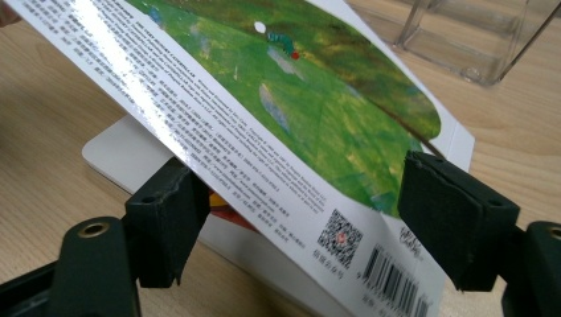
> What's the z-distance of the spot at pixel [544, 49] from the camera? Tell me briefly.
0.265m.
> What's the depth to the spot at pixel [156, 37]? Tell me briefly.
Somewhere near 0.093m.
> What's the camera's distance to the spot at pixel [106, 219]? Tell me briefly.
The spot at pixel [106, 219] sits about 0.060m away.
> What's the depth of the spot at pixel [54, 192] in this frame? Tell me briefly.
I'd estimate 0.144m.
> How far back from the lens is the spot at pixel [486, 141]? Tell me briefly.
Roughly 0.185m.
